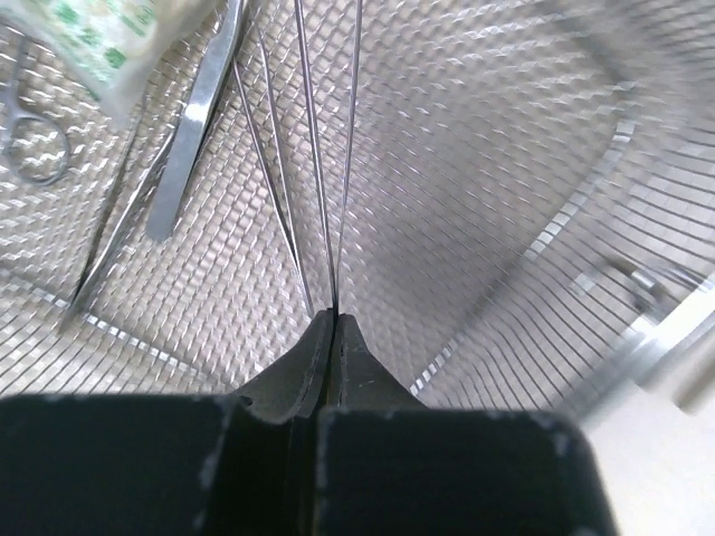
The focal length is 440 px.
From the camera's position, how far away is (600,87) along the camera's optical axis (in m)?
0.165

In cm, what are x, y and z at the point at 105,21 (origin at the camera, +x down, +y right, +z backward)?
(-7.6, -7.6, -13.2)

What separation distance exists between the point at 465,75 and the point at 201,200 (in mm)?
115

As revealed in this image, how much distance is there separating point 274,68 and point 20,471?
159 mm

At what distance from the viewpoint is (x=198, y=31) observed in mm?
157

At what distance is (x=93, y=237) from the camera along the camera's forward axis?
0.607 ft

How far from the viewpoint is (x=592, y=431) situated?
228 millimetres

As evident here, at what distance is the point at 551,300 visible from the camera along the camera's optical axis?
0.186 metres

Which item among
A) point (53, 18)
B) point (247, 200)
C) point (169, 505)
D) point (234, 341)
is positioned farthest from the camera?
point (234, 341)

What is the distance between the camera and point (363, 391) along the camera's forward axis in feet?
0.269

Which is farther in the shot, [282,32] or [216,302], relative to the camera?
[216,302]

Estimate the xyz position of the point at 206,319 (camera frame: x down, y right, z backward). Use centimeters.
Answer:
(2.3, -6.9, -20.0)

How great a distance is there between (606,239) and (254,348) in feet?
0.524

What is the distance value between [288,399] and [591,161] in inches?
6.33

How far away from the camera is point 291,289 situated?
195mm

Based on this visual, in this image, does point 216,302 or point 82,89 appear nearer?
point 82,89

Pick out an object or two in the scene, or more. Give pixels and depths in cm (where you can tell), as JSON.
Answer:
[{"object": "thin steel tweezers", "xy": [318, 179], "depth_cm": 17.8}, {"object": "ring-handled forceps", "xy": [34, 140]}, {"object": "rectangular steel wire-mesh tray", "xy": [536, 223]}, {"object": "green-white packet", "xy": [95, 34], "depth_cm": 13.3}]

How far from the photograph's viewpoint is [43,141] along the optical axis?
0.556 feet
